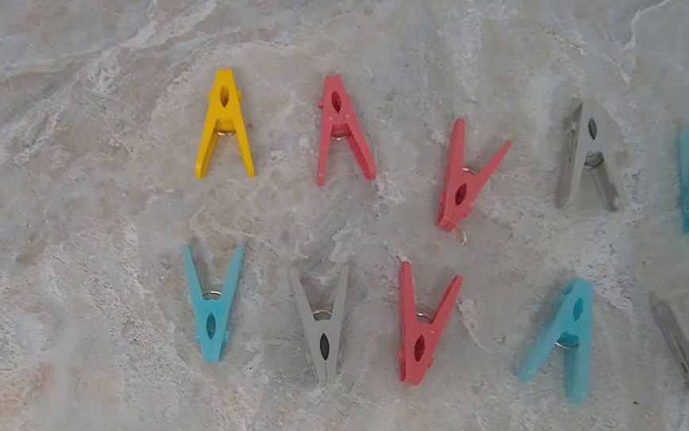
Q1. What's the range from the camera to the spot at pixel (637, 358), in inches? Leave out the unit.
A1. 10.9

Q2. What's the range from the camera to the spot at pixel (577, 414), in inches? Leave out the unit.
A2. 10.4

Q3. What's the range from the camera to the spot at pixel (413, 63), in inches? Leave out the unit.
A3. 12.6

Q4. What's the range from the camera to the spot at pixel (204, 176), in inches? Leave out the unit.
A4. 11.1

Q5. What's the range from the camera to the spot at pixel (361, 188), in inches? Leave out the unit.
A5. 11.4

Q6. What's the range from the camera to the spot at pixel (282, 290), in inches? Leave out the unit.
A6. 10.5

